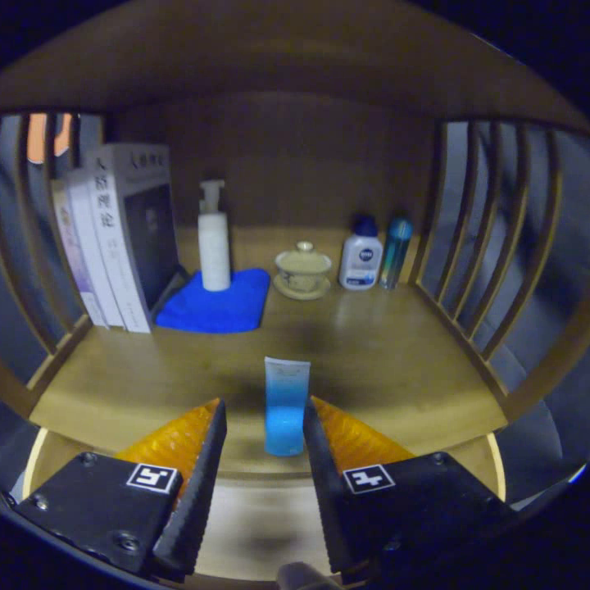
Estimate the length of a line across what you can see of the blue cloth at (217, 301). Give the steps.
Actual span ≈ 13.3 cm
Edge pixels: (168, 301), (265, 301)
Span in the image = 265 - 168 = 97 px
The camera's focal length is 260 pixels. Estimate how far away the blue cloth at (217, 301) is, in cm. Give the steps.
Distance = focal length × actual span / span in the image = 260 × 13.3 / 97 = 35.6 cm
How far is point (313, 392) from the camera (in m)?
0.240
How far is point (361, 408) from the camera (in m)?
0.218
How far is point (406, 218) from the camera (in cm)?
36.6
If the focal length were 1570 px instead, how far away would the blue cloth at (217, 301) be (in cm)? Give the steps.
Distance = focal length × actual span / span in the image = 1570 × 13.3 / 97 = 215.3 cm
